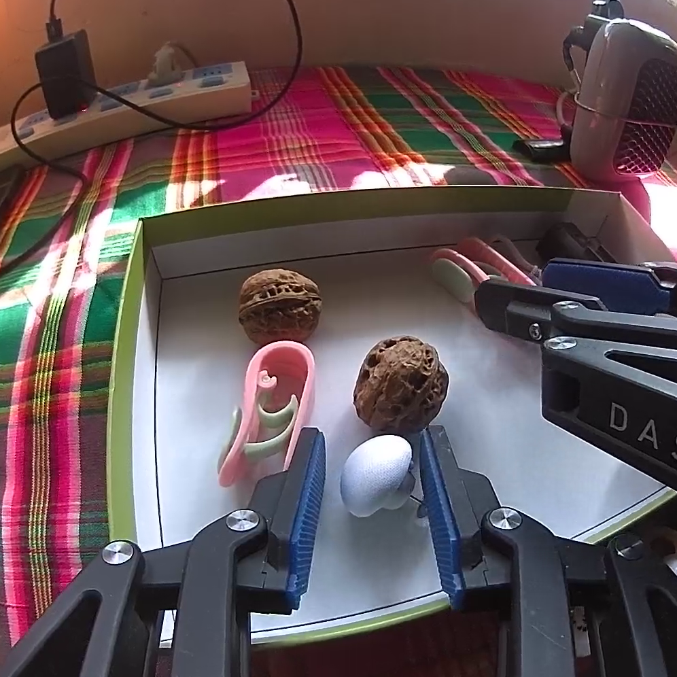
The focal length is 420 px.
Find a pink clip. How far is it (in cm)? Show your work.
Location: (281, 369)
Edges: (240, 408), (302, 427)
Size in pixels = sqrt((302 - 240)^2 + (427 - 408)^2) = 65 px
Actual size ≈ 1.9 cm
Depth = focal length * actual size / size in pixels = 420 * 1.9 / 65 = 12.3 cm
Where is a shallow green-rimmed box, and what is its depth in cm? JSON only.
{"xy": [183, 351], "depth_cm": 14.7}
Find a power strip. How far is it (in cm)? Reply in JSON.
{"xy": [217, 90], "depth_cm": 25.8}
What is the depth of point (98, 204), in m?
0.20
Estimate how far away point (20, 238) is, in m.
0.18
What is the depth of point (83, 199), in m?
0.21
